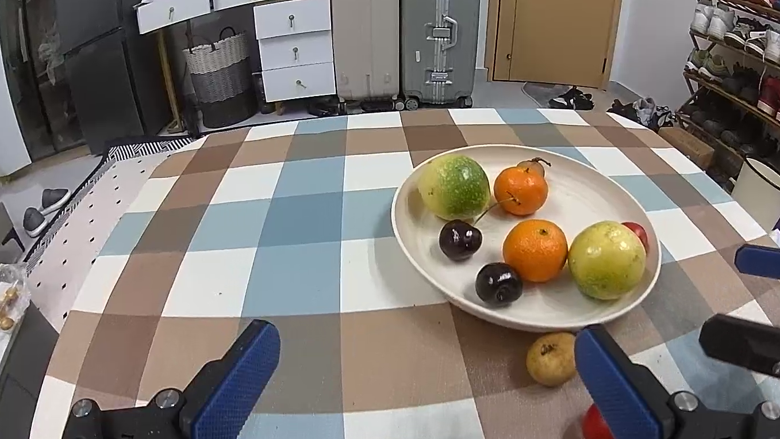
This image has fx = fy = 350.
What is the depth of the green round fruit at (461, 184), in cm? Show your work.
Actual size ≈ 4.9 cm
Endpoints: (422, 202), (485, 174)
Apparent size = sqrt((485 - 422)^2 + (202 - 174)^2) = 69 px
Depth = focal length * actual size / apparent size = 350 * 4.9 / 69 = 24.9 cm
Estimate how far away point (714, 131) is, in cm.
116.1
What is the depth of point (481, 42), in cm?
200.7
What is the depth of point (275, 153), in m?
0.354
